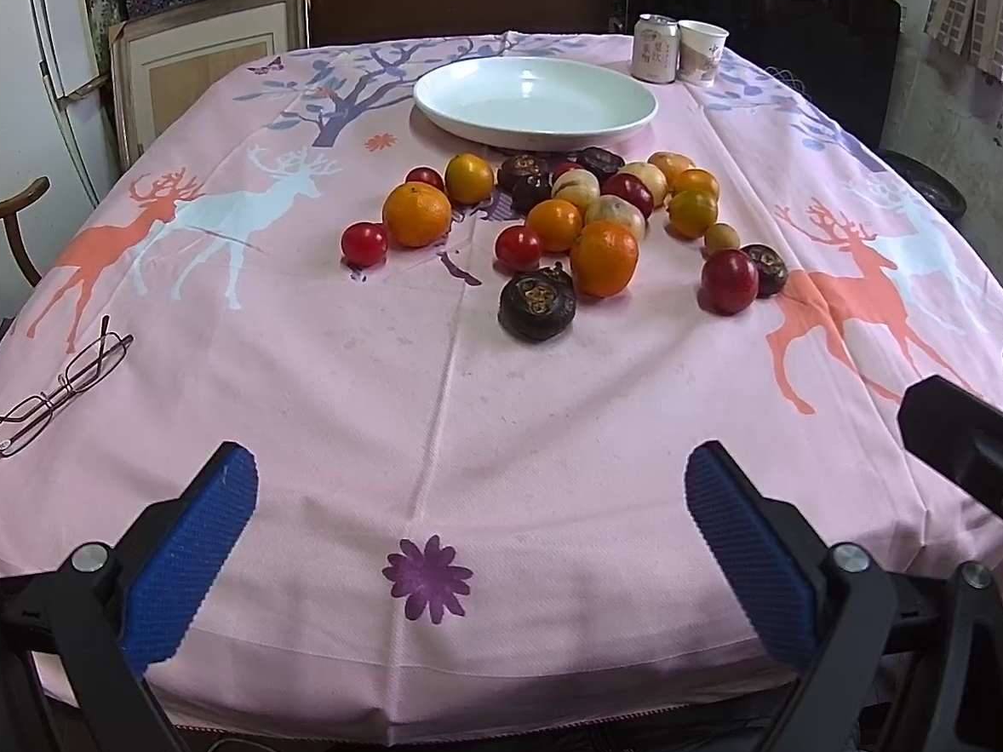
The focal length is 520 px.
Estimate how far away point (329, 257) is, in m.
0.352
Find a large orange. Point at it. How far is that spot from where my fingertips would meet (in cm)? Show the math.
Where the fingertips would meet: pixel (468, 439), depth ≈ 13.1 cm
Large orange: pixel (418, 211), depth ≈ 34.4 cm
Forward = object depth - fingertip depth = 34.4 - 13.1 = 21.3 cm
Right of the fingertips ≈ -3.3 cm
Down from the fingertips ≈ -9.5 cm
Straight-line distance = √(forward² + right² + down²) = √(21.3² + (-3.3)² + (-9.5)²) = 23.6 cm
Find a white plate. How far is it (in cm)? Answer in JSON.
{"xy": [531, 104], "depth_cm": 54.9}
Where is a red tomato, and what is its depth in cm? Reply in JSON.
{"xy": [361, 243], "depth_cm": 33.6}
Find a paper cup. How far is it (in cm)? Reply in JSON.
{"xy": [702, 43], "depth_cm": 59.0}
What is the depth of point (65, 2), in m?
0.958
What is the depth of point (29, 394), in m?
0.243
